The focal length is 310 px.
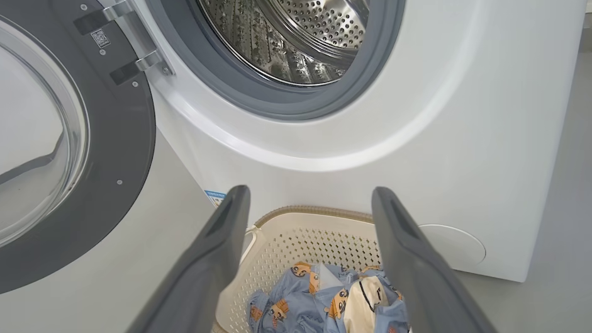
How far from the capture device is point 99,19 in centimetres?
37.3

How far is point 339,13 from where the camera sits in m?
0.58

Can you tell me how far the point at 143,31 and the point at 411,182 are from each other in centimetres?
39.8

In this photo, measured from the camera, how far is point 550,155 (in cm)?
26.7

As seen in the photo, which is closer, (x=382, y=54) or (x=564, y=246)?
(x=382, y=54)

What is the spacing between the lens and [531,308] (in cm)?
40.7

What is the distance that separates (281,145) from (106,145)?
241 mm

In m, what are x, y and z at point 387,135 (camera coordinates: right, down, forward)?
(0.107, -0.037, 0.359)

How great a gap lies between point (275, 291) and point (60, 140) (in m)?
0.37

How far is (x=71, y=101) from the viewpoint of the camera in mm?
379

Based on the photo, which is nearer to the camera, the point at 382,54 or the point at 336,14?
the point at 382,54

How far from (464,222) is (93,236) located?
1.665 feet

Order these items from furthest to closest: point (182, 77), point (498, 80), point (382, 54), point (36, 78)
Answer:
point (182, 77), point (36, 78), point (382, 54), point (498, 80)

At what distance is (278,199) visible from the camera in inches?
21.31

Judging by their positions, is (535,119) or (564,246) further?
(564,246)

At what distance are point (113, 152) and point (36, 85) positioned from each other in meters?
0.12

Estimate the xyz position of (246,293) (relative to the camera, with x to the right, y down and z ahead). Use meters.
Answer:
(-0.077, 0.194, 0.492)

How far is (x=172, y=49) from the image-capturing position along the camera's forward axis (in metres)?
0.42

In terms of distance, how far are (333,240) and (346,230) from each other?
0.04 metres

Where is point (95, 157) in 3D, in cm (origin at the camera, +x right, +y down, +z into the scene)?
(-27.1, -1.3, 41.8)

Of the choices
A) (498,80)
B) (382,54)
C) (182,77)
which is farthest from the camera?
(182,77)

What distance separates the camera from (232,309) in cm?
45.7

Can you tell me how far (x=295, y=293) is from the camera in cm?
47.7
